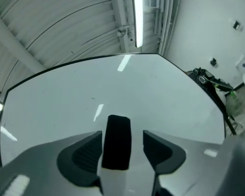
Query: Need depth of point (106, 118) from the camera.
Result: About 18.4 cm.
Query: At what distance from the camera does point (73, 40) appear?
Result: About 93.6 cm.
Query: Point (140, 73) or point (98, 73), farther from camera?
Result: Point (140, 73).
